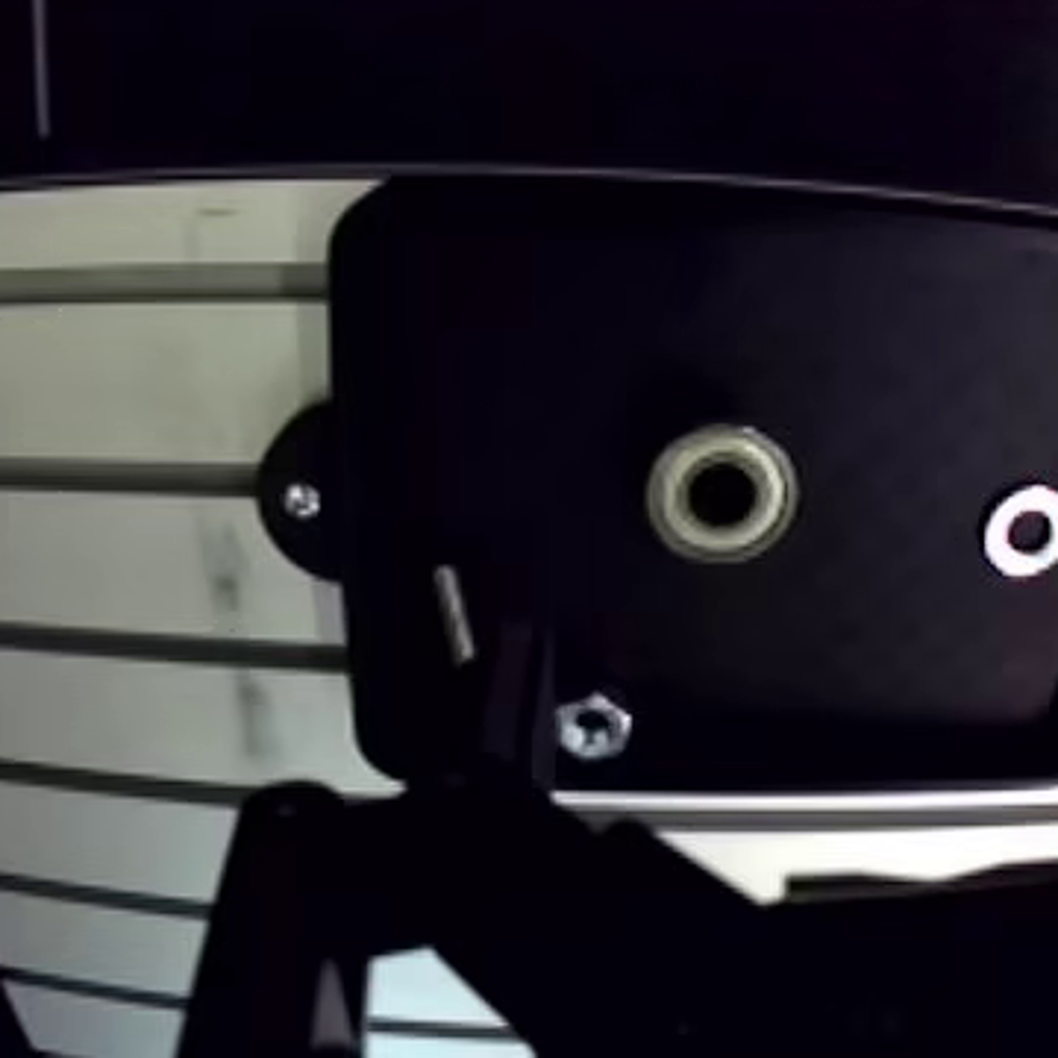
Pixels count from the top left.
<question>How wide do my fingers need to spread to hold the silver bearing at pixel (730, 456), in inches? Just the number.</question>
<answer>1.4</answer>
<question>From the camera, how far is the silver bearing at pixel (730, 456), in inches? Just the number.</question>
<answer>9.9</answer>
